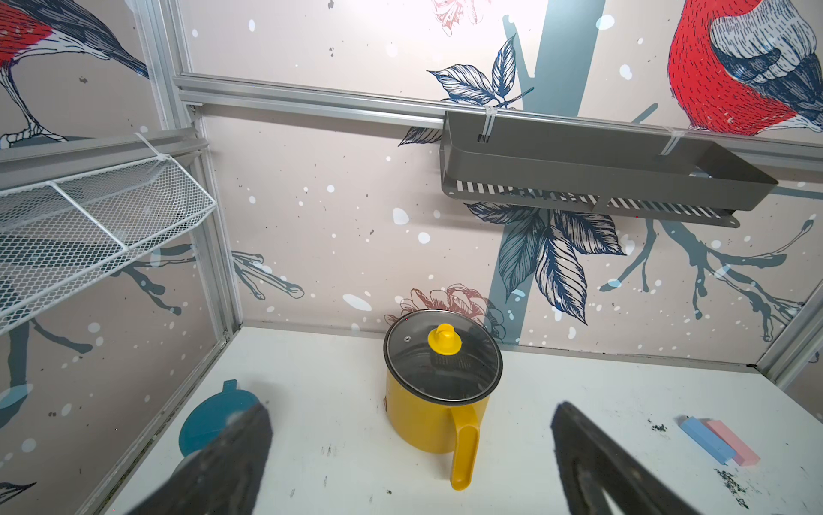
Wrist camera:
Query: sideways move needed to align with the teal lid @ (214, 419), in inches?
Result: Approximately 9.2 in to the left.
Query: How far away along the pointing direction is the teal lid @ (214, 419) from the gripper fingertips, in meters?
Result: Still 0.162 m.
